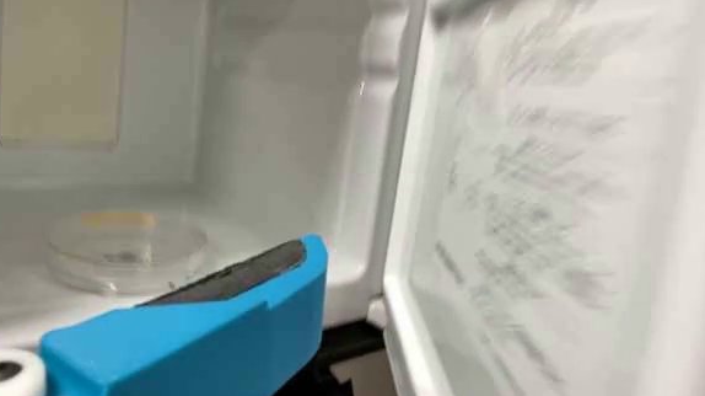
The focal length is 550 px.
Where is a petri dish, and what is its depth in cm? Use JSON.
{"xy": [108, 252], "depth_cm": 38.7}
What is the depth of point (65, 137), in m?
0.490
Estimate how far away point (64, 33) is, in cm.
47.0
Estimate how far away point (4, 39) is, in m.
0.450
